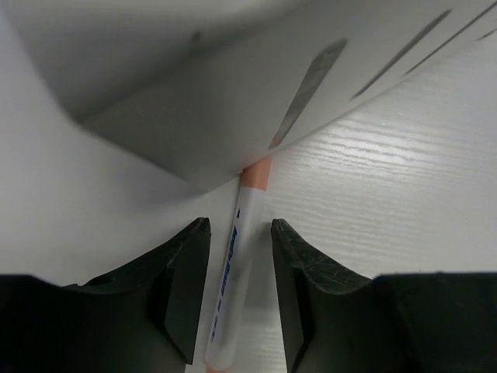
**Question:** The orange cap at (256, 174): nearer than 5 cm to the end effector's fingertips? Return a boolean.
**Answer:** True

